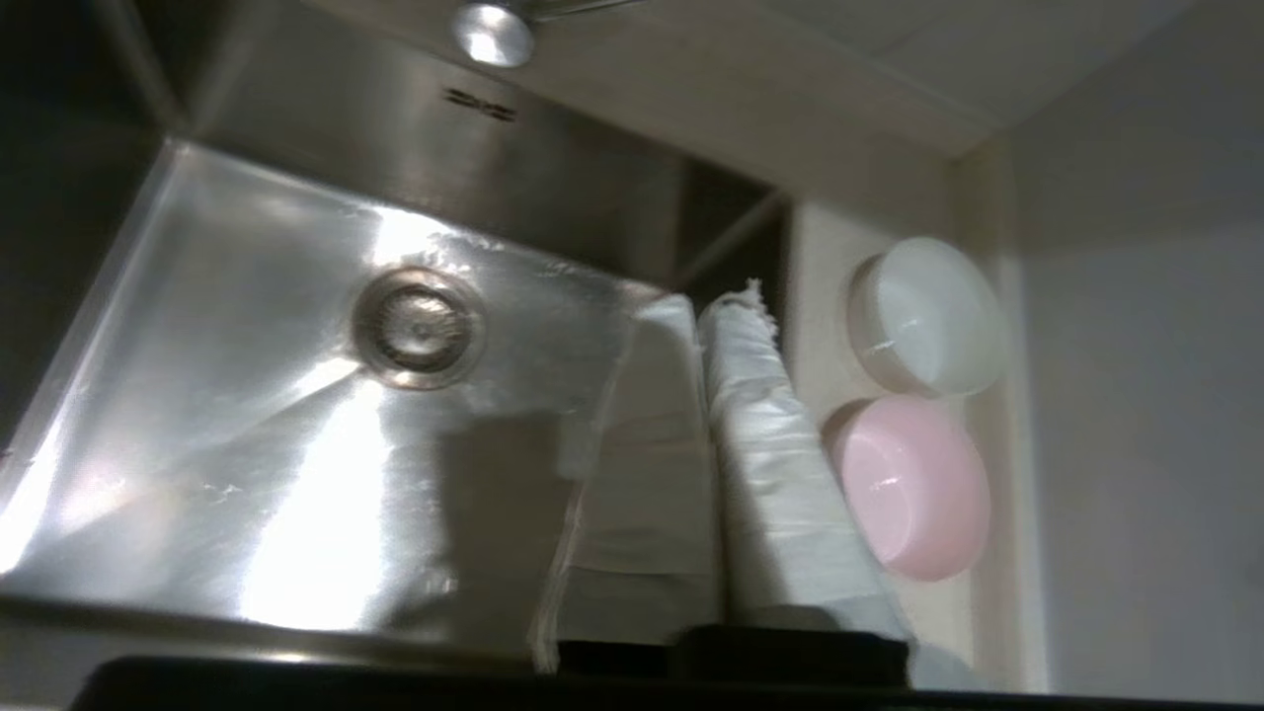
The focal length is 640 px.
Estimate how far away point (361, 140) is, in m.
0.516
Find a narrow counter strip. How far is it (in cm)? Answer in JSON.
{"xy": [815, 267], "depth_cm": 50.2}
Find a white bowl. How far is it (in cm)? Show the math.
Pixel: (928, 316)
Endpoints: (846, 316), (999, 316)
Apparent size = 999 - 846 = 153 px
Actual size ≈ 12.1 cm
Depth = focal length × actual size / apparent size = 640 × 12.1 / 153 = 50.6 cm
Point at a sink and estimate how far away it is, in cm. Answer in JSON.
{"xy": [248, 445], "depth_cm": 51.0}
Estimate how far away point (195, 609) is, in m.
0.466
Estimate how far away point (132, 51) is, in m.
0.448
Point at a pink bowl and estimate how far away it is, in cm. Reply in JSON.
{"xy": [913, 484], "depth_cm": 45.1}
